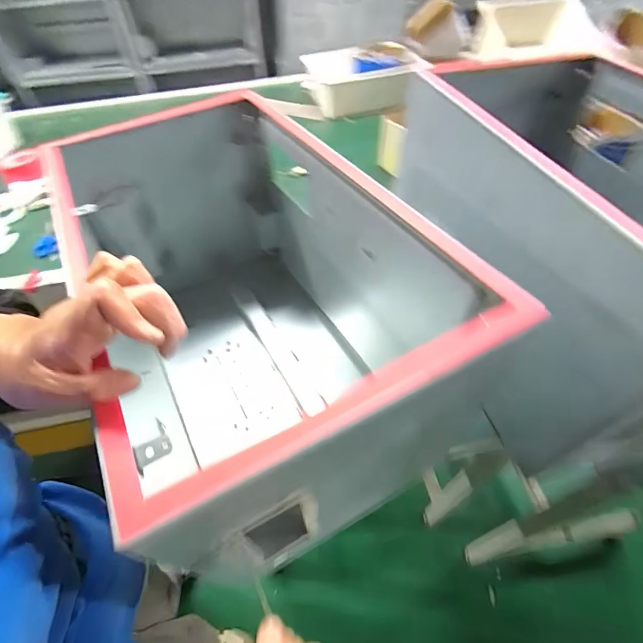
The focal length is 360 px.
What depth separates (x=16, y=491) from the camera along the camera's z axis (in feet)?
0.708

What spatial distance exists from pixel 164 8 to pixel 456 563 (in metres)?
2.412

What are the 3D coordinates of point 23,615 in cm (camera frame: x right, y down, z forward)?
(-16.7, 16.5, 18.5)

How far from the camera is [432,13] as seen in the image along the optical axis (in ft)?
4.273

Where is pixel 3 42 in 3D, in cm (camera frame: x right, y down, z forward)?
(-129.1, -112.1, 144.8)

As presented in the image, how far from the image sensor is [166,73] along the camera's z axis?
158.5cm

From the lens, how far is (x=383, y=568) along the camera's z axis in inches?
40.00

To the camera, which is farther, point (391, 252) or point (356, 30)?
point (356, 30)

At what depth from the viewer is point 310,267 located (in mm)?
597

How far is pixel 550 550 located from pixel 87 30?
2.506m

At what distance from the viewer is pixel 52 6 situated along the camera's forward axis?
141.9cm

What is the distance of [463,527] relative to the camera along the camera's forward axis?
108.0 cm

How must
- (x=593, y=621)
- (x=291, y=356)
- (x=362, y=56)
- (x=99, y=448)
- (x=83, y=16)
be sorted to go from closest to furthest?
1. (x=99, y=448)
2. (x=291, y=356)
3. (x=593, y=621)
4. (x=362, y=56)
5. (x=83, y=16)

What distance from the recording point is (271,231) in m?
0.695

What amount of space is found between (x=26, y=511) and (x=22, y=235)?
92.3 centimetres

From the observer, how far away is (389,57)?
117.5 cm

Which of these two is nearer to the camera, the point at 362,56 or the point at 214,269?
the point at 214,269

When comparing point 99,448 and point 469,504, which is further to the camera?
point 469,504

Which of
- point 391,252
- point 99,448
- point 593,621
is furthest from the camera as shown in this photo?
point 593,621

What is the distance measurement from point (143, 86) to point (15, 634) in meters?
1.916

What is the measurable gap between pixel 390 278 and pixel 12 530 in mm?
444

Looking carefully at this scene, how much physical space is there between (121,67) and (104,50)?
10.8cm

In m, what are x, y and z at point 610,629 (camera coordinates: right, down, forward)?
(0.668, 0.718, 0.838)
